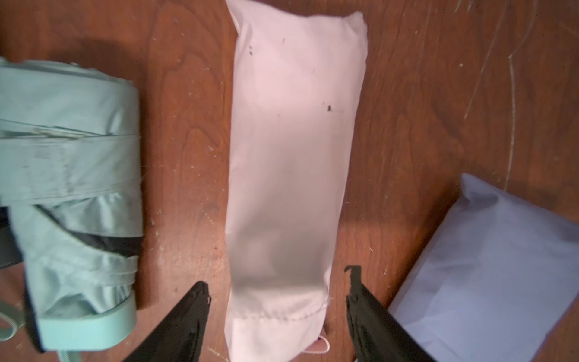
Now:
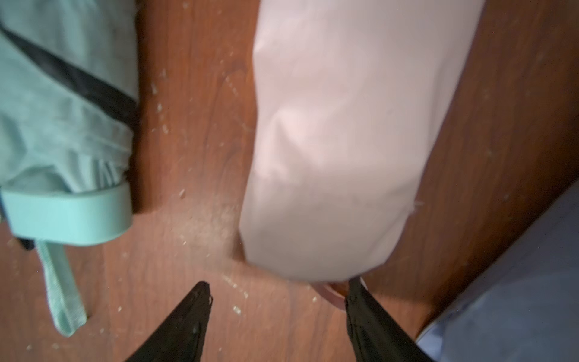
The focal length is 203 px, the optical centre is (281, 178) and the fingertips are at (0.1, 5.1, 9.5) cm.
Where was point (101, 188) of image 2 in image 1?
[118, 304]
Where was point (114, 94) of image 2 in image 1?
[129, 242]
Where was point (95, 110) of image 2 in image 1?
[116, 256]
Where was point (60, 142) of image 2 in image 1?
[92, 283]
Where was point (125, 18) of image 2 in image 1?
[136, 190]
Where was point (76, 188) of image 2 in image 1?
[100, 310]
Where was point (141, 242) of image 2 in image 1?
[141, 332]
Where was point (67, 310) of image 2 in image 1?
out of view
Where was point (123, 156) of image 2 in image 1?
[132, 276]
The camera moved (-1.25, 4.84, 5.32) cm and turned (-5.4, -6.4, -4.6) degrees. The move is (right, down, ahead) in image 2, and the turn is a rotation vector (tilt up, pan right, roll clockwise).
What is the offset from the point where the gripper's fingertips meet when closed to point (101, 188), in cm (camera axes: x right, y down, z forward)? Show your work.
Match in image 1: (118, 304)
Lens distortion: small, but non-square pixels can throw off triangulation
Depth: about 8.8 cm
Right of the camera = (x - centre x) * depth / focal length = (101 - 281) * 8.8 / 203 = -7.8 cm
Down from the camera = (y - centre y) * depth / focal length = (188 - 178) * 8.8 / 203 = 0.4 cm
From the fingertips = (right, down, depth) - fingertips = (-7.8, 0.4, 8.8) - (0.1, 5.1, 9.5) = (-7.9, -4.7, -0.7) cm
Would closing now pinch that exact spot? no
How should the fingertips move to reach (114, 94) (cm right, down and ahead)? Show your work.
Match in image 1: (129, 242)
Lens distortion: small, but non-square pixels can throw off triangulation
Depth: about 8.2 cm
Right of the camera: about -6.8 cm
Down from the camera: about -3.2 cm
From the fingertips = (right, down, depth) - fingertips = (-6.8, -3.2, 8.2) - (0.1, 5.1, 9.5) = (-6.9, -8.3, -1.3) cm
Would closing now pinch that exact spot? no
